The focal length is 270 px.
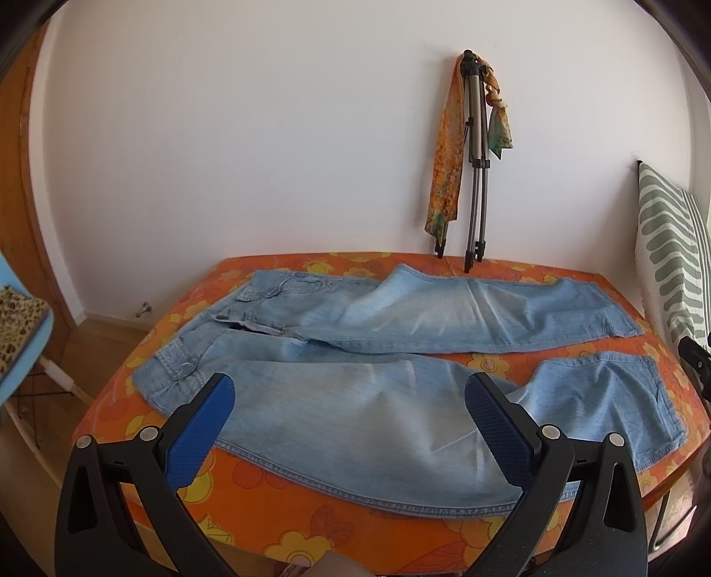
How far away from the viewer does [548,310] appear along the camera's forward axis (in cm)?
42.8

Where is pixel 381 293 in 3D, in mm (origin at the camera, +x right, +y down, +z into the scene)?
(52, -1, 460)

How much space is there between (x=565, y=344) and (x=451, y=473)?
0.322m

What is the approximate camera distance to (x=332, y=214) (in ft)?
2.115

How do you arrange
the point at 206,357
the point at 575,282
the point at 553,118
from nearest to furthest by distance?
1. the point at 206,357
2. the point at 553,118
3. the point at 575,282

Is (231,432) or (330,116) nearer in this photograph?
(231,432)

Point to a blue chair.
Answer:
(43, 335)

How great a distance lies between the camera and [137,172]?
60.8 cm

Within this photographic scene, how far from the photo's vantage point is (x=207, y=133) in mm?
549

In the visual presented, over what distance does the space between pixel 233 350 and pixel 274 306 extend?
4.70 inches

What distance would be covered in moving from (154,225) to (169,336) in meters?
0.516

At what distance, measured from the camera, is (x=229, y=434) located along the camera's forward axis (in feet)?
0.826

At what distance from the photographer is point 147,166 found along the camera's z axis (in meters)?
0.598

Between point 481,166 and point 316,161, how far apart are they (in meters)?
0.370

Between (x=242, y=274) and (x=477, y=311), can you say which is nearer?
(x=477, y=311)

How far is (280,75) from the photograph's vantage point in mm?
467

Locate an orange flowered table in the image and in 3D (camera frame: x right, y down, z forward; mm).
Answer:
(311, 511), at (-36, 200, 189)

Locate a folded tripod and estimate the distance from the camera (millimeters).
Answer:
[476,164], 463 millimeters

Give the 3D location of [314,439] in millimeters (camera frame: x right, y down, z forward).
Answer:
(-38, 151, 252)

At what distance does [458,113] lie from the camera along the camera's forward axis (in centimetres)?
45.2
